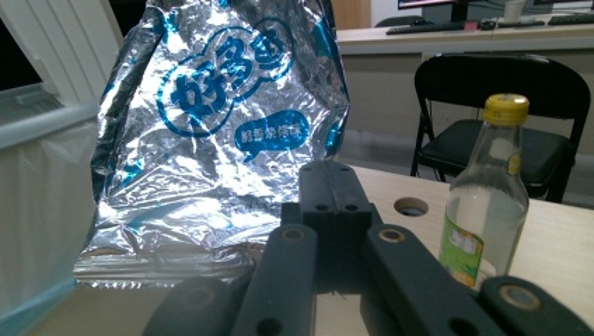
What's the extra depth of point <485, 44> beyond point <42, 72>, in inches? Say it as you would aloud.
thirty-six inches
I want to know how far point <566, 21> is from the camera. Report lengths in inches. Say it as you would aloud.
forty-six inches
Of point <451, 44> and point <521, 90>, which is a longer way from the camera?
point <451, 44>
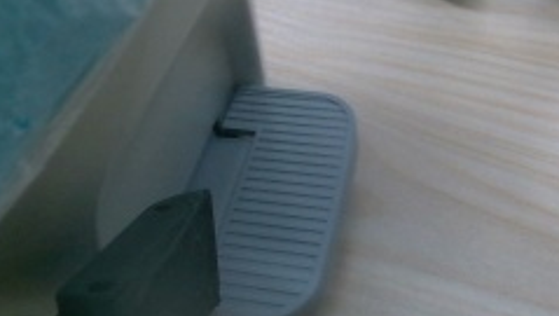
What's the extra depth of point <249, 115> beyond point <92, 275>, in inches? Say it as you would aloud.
four inches
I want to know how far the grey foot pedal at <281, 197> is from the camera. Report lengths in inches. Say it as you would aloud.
six inches
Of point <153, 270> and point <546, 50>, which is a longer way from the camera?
point <546, 50>
